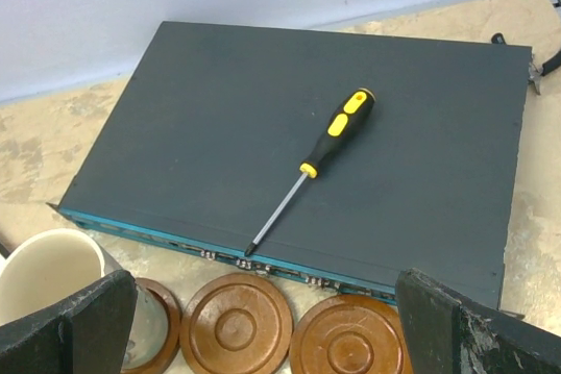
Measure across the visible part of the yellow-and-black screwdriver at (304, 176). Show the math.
Actual span ≈ 19.8 cm
Edges: (245, 255), (369, 90)
Span in the image = sqrt((369 - 245)^2 + (255 - 90)^2) = 206 px
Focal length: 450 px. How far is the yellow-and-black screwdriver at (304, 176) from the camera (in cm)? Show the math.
Depth = focal length * actual span / span in the image = 450 * 19.8 / 206 = 43.3 cm
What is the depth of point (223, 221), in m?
0.439
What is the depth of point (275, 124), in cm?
47.7
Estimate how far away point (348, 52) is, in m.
0.499
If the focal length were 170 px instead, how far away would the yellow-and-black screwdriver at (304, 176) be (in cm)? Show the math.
Depth = focal length * actual span / span in the image = 170 * 19.8 / 206 = 16.3 cm
